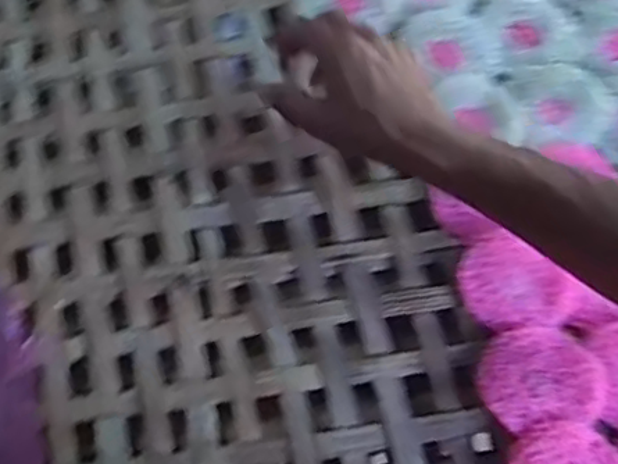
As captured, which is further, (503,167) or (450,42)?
(450,42)

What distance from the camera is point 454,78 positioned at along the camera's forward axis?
0.639 metres

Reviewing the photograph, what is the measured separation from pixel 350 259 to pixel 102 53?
26.5 centimetres

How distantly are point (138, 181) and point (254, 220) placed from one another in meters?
0.097

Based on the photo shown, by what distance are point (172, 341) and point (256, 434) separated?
8.7 centimetres

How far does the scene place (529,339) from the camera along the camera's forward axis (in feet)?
1.933

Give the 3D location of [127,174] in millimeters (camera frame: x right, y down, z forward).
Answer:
(-143, -45, 597)

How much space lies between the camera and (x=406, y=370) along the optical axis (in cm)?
57.6

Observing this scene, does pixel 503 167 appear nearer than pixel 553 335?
Yes

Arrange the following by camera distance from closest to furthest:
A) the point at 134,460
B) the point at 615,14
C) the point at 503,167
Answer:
the point at 503,167 → the point at 134,460 → the point at 615,14

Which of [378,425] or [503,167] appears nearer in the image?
[503,167]

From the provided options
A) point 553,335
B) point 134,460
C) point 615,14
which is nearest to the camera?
point 134,460

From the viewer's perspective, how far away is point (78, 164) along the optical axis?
58.7cm

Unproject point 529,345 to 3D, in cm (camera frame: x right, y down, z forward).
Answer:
(15.1, 7.8, 58.8)

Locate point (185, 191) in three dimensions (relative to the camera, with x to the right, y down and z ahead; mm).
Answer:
(-98, -32, 605)

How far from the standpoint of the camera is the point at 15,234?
568mm

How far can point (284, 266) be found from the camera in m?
0.587

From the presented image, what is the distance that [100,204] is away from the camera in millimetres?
587

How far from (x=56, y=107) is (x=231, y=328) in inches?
9.02

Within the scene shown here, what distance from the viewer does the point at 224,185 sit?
614 mm

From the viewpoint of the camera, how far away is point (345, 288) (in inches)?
23.38

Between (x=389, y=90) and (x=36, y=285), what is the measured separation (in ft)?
0.944

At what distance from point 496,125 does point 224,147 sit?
0.689 ft
